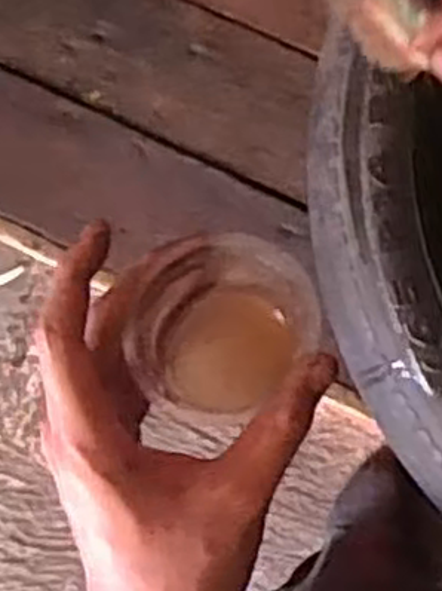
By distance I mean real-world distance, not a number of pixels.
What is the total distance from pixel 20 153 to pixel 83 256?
15.64 inches

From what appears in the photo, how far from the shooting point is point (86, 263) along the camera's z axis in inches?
14.49

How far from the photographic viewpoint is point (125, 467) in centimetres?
36.0

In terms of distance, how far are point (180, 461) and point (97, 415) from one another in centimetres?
3.4

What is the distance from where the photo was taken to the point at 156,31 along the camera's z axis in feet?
2.43

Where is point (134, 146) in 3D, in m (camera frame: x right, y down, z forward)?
(-0.061, -0.104, 0.735)

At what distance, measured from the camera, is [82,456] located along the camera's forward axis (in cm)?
35.7

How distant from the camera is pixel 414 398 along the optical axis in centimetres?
52.2

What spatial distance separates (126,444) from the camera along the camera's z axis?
0.36 m

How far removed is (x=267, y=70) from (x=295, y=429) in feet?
1.32

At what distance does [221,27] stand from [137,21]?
6.2 centimetres

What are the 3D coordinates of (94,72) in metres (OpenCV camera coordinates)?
(-0.090, -0.159, 0.747)

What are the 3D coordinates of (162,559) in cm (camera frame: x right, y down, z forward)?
(-2.0, 9.2, 36.1)

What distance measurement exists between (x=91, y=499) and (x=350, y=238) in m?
0.23

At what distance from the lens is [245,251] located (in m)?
0.39

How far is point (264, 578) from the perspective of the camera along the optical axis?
1.32 m

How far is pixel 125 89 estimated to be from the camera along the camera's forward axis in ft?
2.43

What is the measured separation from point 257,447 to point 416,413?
17.9 centimetres
